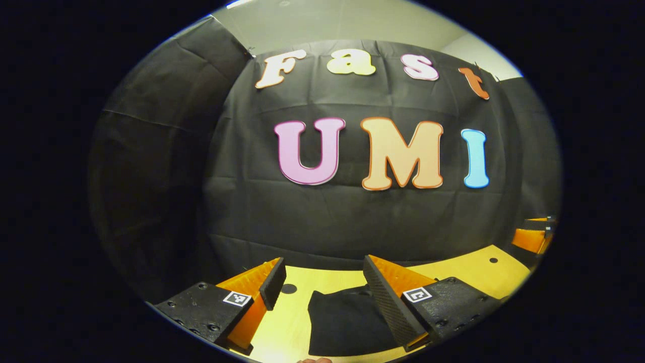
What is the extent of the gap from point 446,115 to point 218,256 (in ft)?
4.390

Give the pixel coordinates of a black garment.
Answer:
[342,322]

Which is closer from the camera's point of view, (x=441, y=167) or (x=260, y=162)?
(x=441, y=167)

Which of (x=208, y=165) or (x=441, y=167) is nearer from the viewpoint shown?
(x=441, y=167)

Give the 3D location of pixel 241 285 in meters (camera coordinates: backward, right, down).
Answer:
(-0.073, -0.052, 0.075)

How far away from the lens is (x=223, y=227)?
649 millimetres

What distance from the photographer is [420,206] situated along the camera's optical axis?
0.520 m

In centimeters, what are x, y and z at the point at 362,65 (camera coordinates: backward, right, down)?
(-53.2, 18.6, -62.3)

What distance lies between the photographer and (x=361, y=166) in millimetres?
564

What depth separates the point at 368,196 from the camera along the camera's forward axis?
1.857ft

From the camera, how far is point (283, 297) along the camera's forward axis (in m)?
0.326

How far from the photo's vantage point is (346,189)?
583mm

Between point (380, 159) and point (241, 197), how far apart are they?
60.9cm

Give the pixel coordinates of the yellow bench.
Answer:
(478, 269)

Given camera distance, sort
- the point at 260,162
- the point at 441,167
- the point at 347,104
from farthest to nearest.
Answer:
the point at 260,162 → the point at 347,104 → the point at 441,167

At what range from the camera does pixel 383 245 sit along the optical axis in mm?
563

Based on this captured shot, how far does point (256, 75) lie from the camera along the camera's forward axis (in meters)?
0.659

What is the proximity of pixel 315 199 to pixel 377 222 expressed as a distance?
0.839ft

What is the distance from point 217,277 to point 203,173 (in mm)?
658
